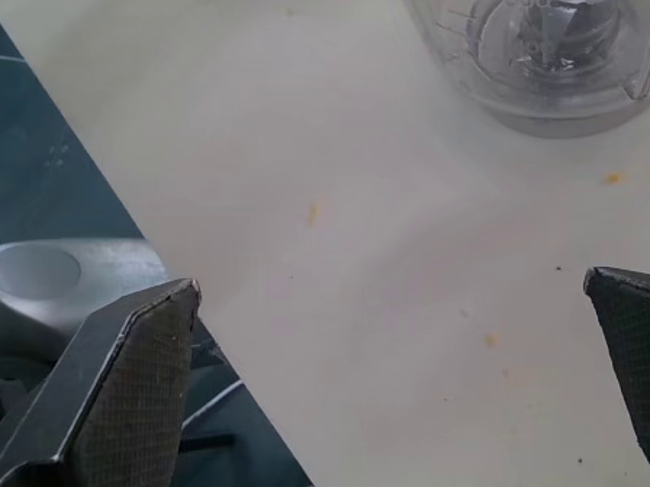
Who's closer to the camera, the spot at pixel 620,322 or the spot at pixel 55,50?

spot at pixel 620,322

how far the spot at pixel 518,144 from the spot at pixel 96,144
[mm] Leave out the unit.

207

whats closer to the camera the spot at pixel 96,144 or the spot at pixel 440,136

spot at pixel 440,136

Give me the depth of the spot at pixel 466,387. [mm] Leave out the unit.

183

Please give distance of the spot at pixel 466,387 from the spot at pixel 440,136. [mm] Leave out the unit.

97

